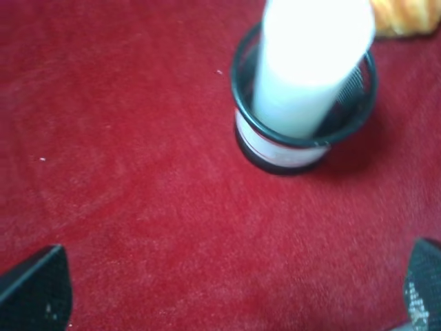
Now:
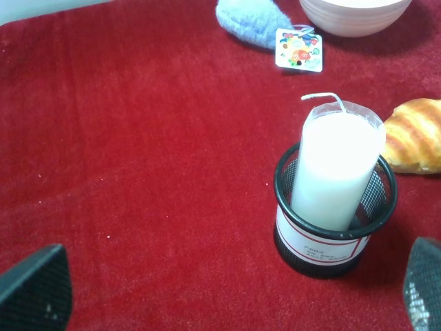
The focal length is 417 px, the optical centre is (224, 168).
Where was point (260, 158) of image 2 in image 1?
[210, 39]
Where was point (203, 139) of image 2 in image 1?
[136, 21]
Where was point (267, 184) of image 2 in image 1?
[219, 71]
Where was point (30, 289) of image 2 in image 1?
on the gripper
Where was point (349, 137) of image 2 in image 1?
[327, 29]
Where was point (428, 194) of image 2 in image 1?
[403, 63]
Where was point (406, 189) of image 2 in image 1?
[379, 60]
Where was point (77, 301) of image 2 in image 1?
[24, 237]
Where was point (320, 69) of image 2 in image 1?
out of view
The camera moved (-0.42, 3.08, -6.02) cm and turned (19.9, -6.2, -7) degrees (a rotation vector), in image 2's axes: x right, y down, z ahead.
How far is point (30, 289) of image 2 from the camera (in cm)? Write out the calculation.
Match in image 1: it moves with the camera, so can't triangulate
Estimated depth ≈ 10.1 cm
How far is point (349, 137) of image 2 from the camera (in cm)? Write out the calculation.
Match in image 1: (327, 29)
Lens distortion: small
Corrected for the turn = (327, 29) rotated by (-19.9, 6.2, 7) degrees = (378, 192)
Parallax in y = 192 - 137 = 55 px
Pixels from centre = 192 - 168 = 24 px
Depth = (focal length * move down - pixels from centre * move ahead) / parallax = (417 * 3.08 - 24 * (-6.02)) / 55 = (1284.36 - (-144.48)) / 55 = 1428.84 / 55 = 26.0 cm
